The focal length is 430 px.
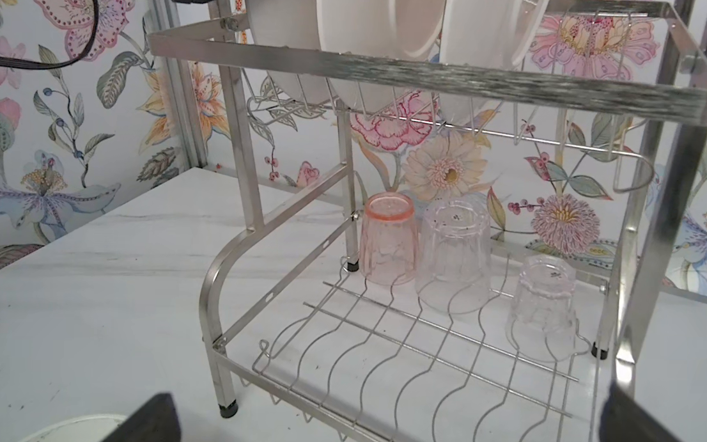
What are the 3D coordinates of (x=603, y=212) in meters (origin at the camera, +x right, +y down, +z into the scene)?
(0.353, -0.013, 0.582)

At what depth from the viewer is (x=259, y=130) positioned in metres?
0.83

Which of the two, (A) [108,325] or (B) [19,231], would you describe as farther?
(B) [19,231]

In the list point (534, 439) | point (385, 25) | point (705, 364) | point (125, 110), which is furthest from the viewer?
point (125, 110)

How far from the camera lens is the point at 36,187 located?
71.7 centimetres

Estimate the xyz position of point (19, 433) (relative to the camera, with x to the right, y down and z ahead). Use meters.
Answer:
(-0.305, 0.179, 0.444)

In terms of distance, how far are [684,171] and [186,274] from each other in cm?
58.0

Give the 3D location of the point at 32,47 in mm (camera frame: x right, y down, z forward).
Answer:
(-476, -246, 654)

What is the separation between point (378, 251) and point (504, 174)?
265 mm

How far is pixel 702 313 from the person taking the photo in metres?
0.50

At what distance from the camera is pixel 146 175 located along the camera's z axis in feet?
2.87

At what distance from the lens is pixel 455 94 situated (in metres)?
0.18

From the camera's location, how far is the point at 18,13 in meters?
0.63

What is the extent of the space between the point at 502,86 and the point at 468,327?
384 mm

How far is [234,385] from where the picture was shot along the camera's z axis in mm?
470

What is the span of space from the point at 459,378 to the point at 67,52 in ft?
2.40

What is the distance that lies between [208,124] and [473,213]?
2.132ft

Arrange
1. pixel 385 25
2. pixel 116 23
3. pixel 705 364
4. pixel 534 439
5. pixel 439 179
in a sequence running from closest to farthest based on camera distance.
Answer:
1. pixel 385 25
2. pixel 534 439
3. pixel 705 364
4. pixel 439 179
5. pixel 116 23

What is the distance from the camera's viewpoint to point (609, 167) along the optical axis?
55.5cm

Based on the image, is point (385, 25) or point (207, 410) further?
point (207, 410)

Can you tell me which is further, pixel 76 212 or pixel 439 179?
pixel 76 212

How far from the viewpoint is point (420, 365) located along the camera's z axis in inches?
18.53

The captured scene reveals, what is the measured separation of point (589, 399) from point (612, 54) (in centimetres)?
37.2
